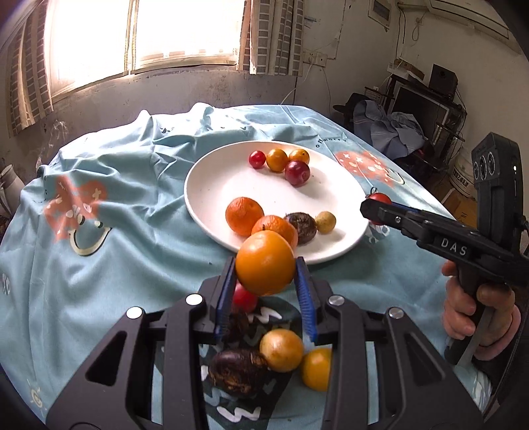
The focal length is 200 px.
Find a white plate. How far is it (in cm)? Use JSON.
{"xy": [215, 185], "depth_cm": 29.4}
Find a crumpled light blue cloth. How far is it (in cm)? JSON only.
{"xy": [99, 258], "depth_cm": 18.1}
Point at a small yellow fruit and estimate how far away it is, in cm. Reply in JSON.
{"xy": [326, 221], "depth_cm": 23.8}
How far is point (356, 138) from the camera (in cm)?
53.6
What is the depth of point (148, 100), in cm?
78.1
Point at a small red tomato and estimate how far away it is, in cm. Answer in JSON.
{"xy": [245, 298], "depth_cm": 16.2}
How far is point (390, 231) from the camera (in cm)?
25.8
